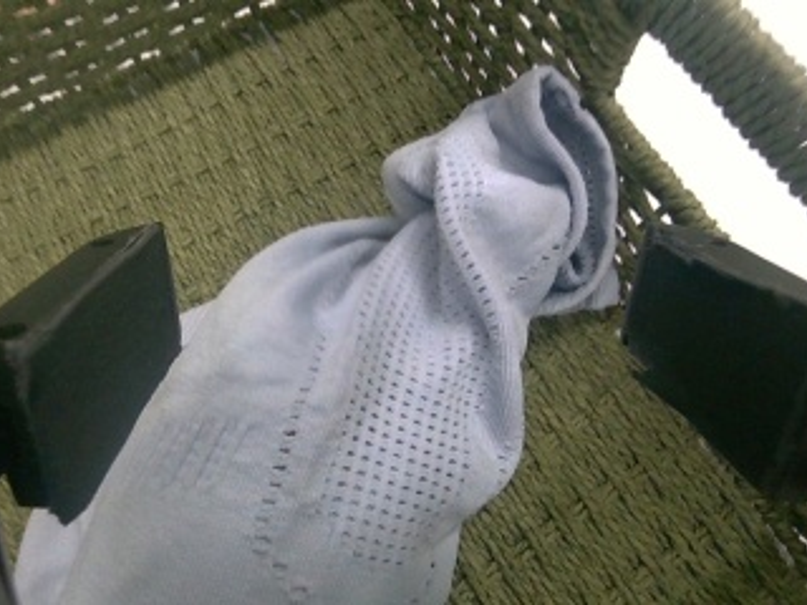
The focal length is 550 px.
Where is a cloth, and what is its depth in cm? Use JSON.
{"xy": [371, 417], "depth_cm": 13.4}
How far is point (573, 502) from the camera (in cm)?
19.9
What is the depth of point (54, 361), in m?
0.068
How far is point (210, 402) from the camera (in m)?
0.132
